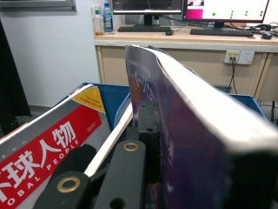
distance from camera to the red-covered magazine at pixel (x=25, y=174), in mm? 201
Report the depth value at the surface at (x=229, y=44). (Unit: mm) 1198
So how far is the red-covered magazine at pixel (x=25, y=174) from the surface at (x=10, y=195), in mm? 21
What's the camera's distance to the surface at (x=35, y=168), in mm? 210
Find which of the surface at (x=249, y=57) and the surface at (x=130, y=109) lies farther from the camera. surface at (x=249, y=57)
